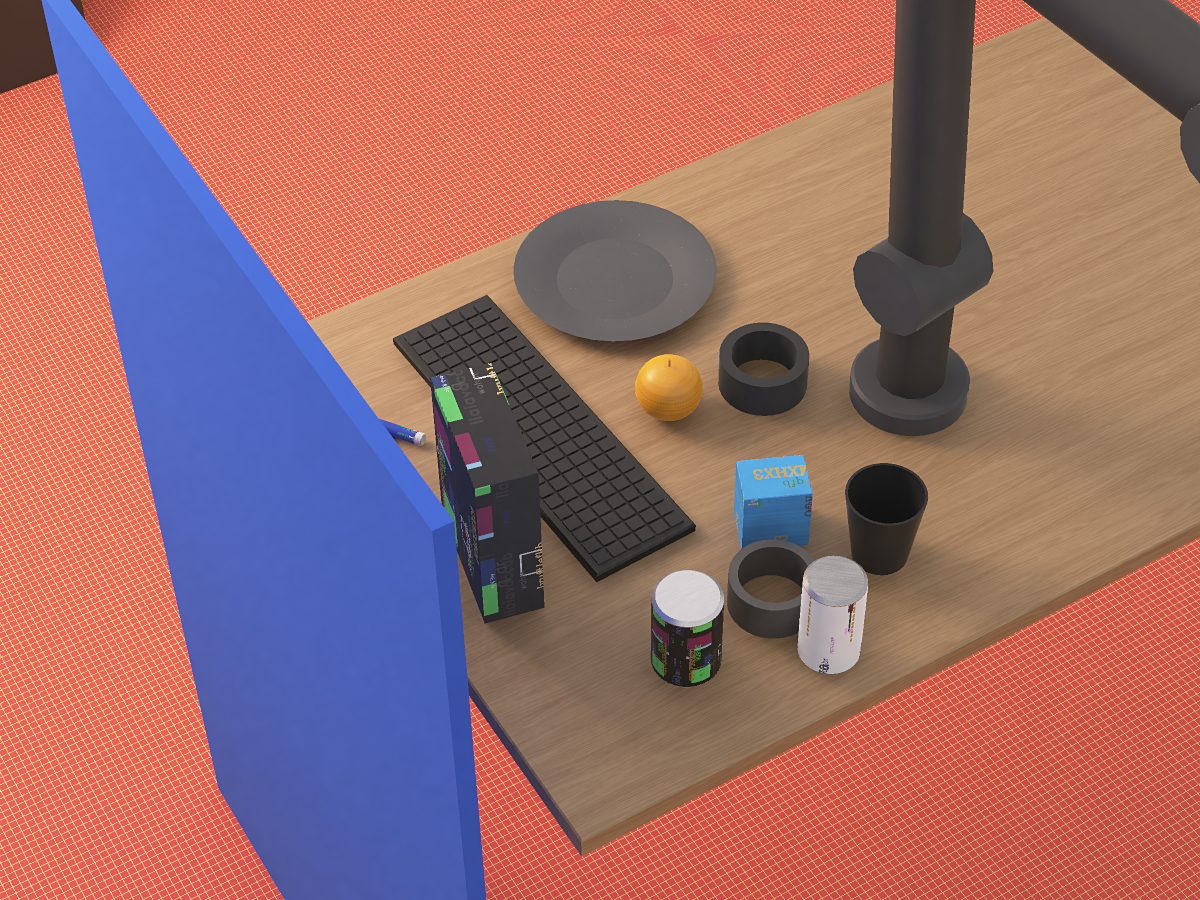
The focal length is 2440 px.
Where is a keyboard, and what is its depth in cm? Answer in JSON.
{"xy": [559, 439], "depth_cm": 274.4}
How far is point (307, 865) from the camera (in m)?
3.051
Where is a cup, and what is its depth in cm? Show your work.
Location: (884, 515)
Edge pixels: (886, 463), (886, 574)
Size in the image = 574 - 463 = 111 px
Actual size: about 11.9 cm
Distance from the camera = focal length * actual size / size in the image = 2440 * 11.9 / 111 = 261.6 cm
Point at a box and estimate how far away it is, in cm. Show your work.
Location: (773, 500)
Edge pixels: (771, 458), (775, 539)
Size in the image = sqrt((775 - 771)^2 + (539 - 458)^2) = 81 px
Actual size: about 8.9 cm
Distance from the camera = focal length * actual size / size in the image = 2440 * 8.9 / 81 = 268.1 cm
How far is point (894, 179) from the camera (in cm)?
255.3
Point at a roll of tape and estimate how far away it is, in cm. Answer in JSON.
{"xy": [760, 565], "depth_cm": 261.6}
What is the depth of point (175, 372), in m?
2.562
